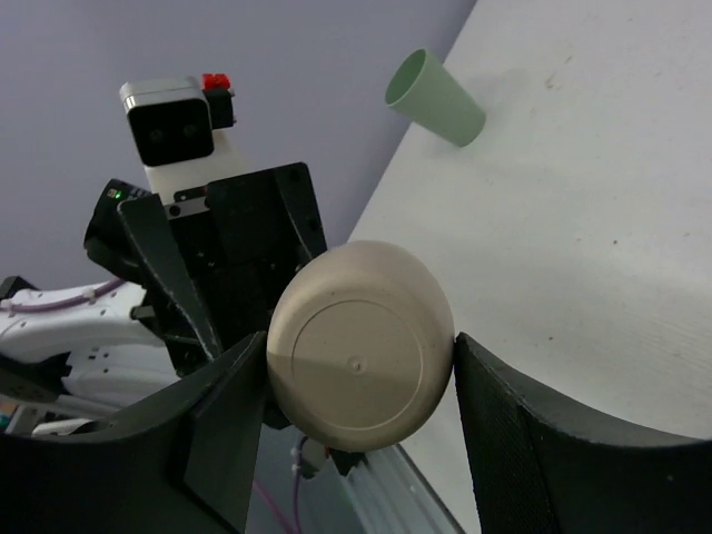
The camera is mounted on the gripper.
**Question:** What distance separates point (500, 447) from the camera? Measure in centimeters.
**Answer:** 9.6

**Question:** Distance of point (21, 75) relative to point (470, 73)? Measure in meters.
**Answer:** 0.650

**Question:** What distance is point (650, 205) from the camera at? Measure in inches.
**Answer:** 14.4

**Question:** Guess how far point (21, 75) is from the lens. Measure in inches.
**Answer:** 23.5

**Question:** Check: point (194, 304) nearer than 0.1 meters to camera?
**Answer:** No

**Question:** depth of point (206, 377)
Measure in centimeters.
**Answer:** 9.8

